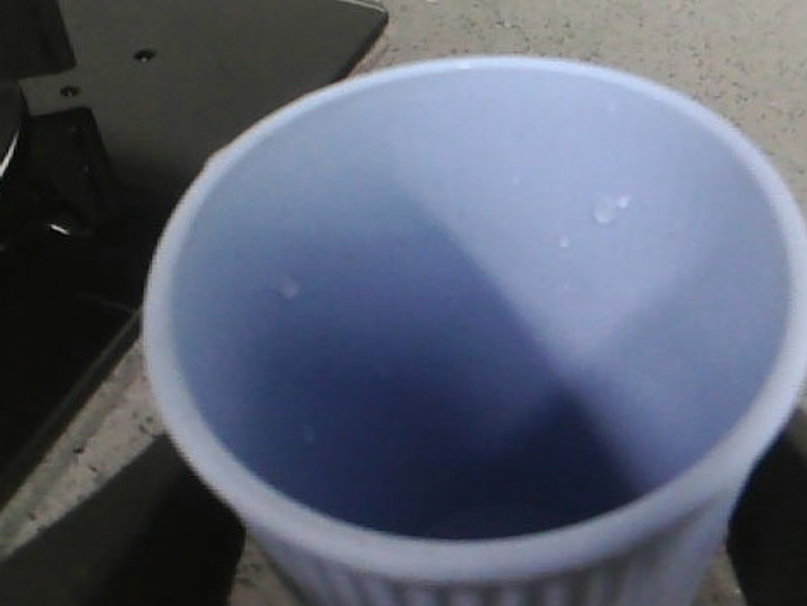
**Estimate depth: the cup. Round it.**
About 15 centimetres.

